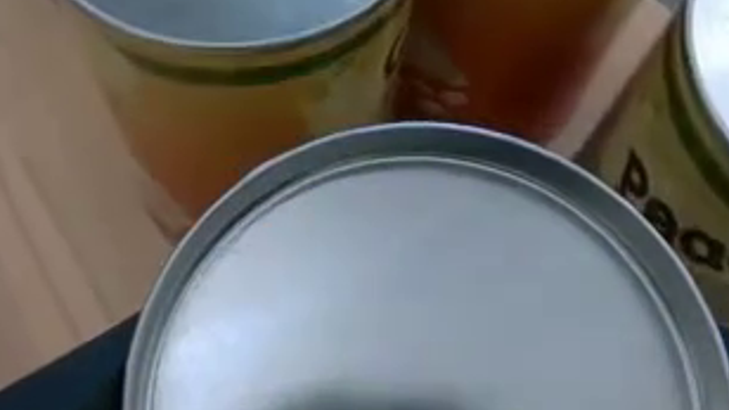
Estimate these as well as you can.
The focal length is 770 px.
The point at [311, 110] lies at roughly 13 cm from the camera.
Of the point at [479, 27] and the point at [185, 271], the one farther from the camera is the point at [479, 27].
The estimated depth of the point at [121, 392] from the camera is 8 cm.
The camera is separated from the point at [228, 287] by 9 cm.
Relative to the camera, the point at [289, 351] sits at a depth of 9 cm.
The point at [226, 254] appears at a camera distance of 9 cm.
